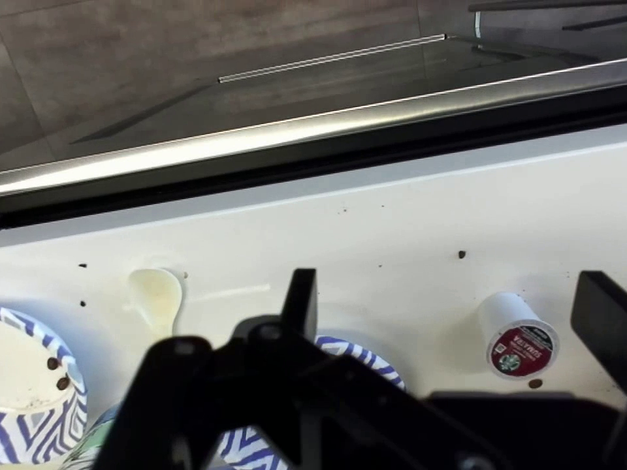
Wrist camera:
Does the point at (8,119) lie beyond 2000 mm of the camera?
Answer:
no
What's the range from the camera to the pod at (510,336)? I need it in mm.
Answer:
300 mm
For the log: distance between the point at (475,94) and the pod at (510,336)? I need it in mm.
Answer:
167 mm
I want to know how far the point at (356,279) is from the camera. I need it in mm.
Answer:
341 mm
depth check: the point at (560,290) beyond the point at (312,31)?
Answer:
no
